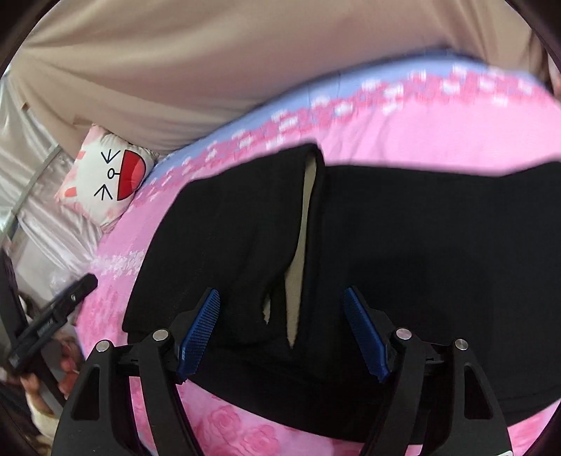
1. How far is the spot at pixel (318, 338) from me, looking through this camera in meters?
0.121 m
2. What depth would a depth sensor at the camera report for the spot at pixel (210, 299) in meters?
0.108 m
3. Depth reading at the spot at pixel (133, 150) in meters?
0.629 m
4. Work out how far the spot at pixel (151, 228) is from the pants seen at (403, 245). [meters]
0.445 m
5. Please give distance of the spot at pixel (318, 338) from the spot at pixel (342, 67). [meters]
0.461 m
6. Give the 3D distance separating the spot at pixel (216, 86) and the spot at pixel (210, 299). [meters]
0.456 m
